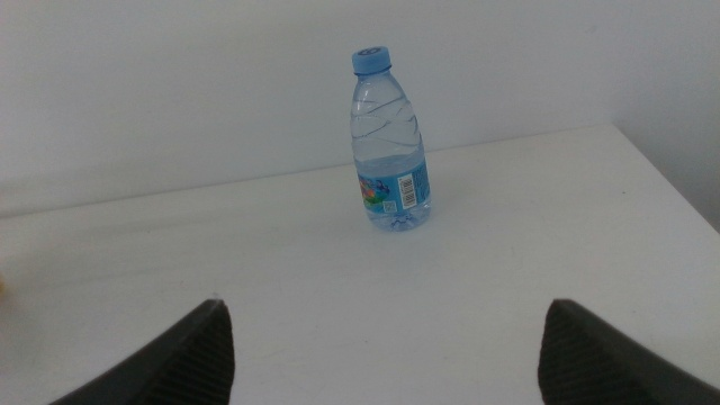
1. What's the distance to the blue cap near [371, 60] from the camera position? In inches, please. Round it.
17
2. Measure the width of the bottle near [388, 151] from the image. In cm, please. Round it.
6
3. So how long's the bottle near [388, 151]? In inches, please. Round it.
7
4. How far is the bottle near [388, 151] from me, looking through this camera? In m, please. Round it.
0.45
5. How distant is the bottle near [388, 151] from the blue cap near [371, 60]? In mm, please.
80
